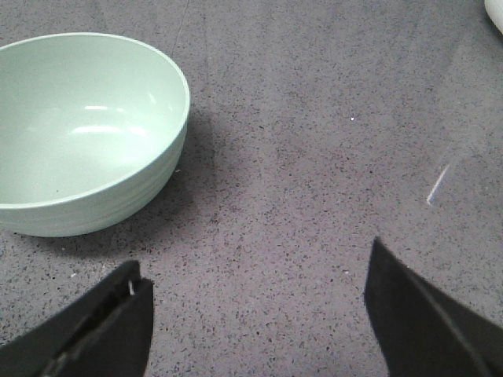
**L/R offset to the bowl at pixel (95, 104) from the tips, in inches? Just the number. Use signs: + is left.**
+6.1

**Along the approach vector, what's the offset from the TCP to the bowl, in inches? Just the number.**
11.1

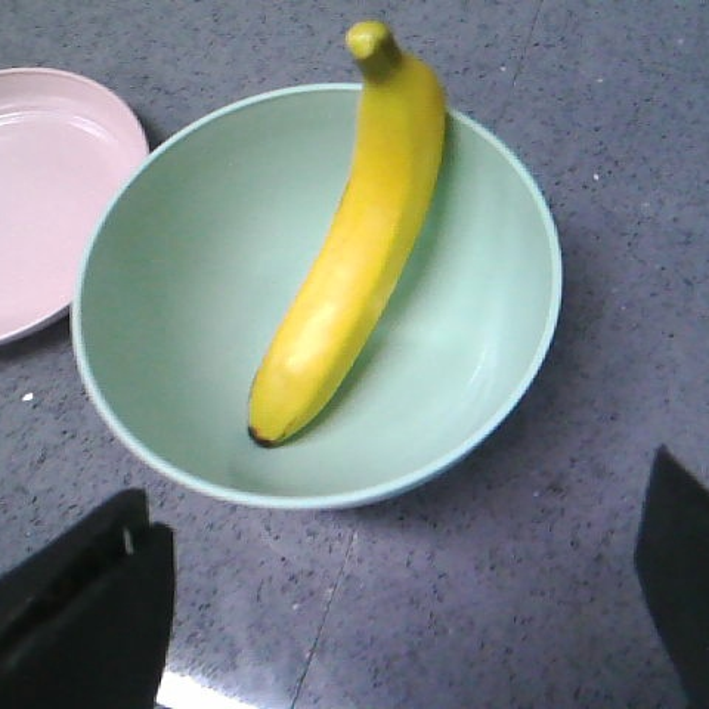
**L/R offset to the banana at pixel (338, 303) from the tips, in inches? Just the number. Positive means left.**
+1.0

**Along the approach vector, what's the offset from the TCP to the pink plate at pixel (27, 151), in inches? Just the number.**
14.1

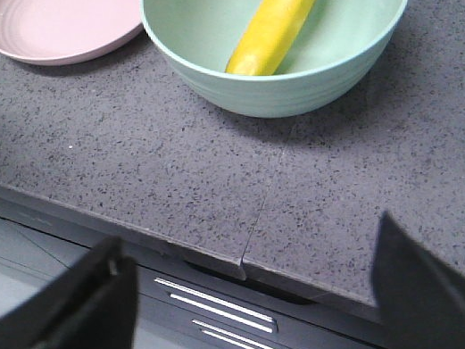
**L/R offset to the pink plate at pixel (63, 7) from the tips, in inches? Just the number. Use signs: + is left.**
+7.7

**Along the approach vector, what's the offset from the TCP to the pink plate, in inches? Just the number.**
15.5

